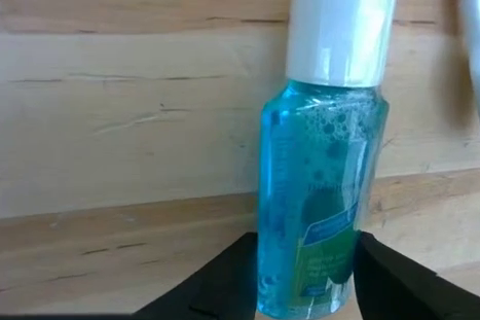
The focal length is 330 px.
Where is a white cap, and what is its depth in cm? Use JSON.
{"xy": [338, 27], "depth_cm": 7.3}
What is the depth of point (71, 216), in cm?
9.2
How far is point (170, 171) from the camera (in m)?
0.093
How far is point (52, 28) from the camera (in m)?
0.072
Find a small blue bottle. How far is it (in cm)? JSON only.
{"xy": [325, 116], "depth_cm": 7.8}
